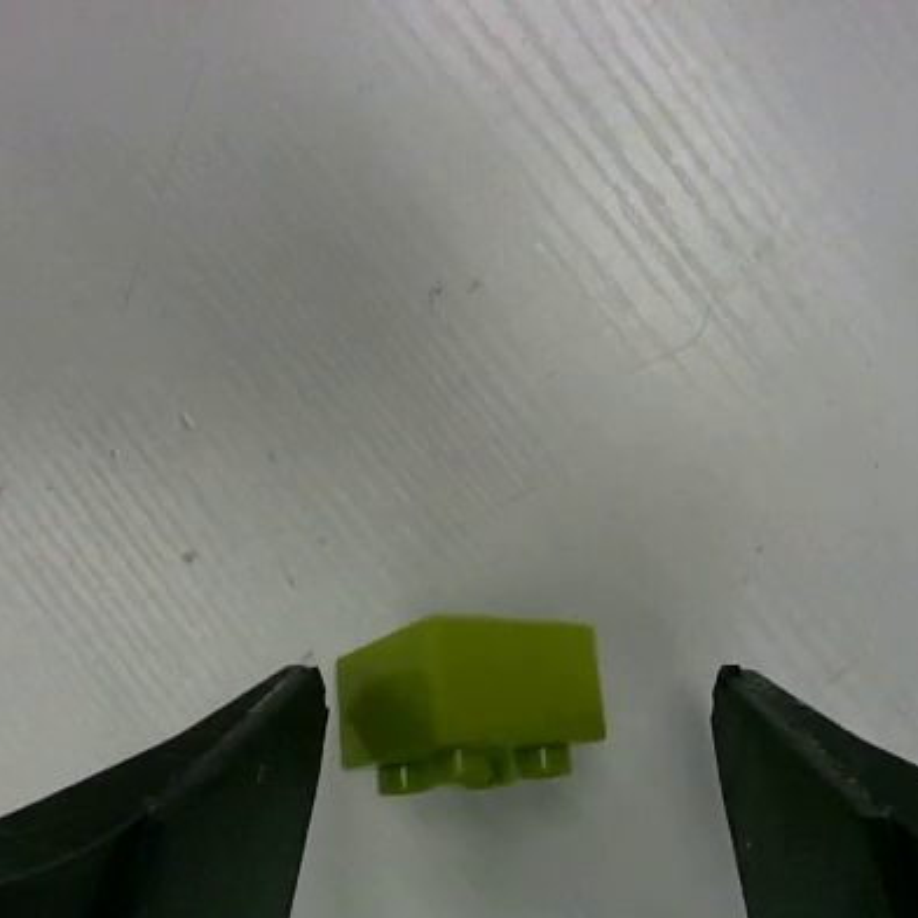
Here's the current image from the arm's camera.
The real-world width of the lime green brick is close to 2.8 cm.
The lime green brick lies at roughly 14.4 cm from the camera.
